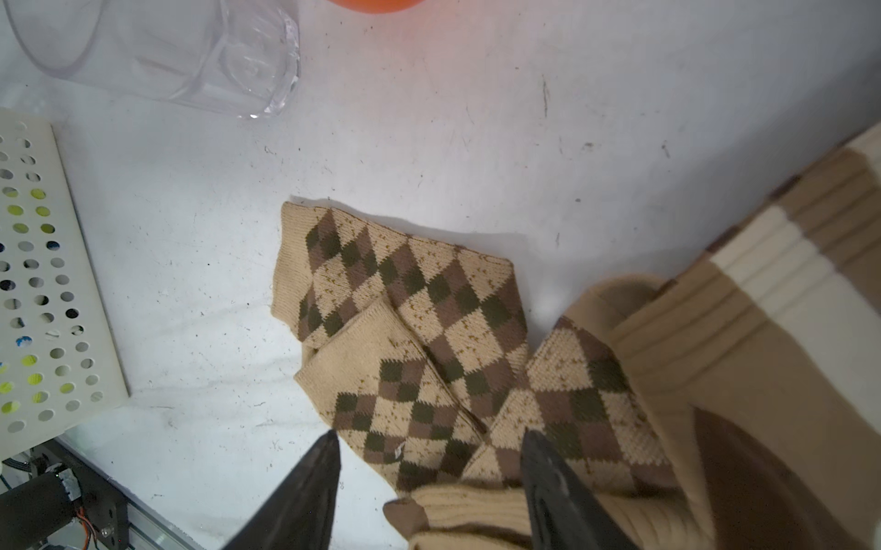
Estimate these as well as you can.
[INFO] fingertip-to-white basket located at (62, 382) distance: 35.8 centimetres
[INFO] the brown-and-tan argyle sock located at (377, 392) distance along gripper axis: 6.7 centimetres
[INFO] lateral move to align with the brown-and-tan argyle sock located at (377, 392): left 3.0 centimetres
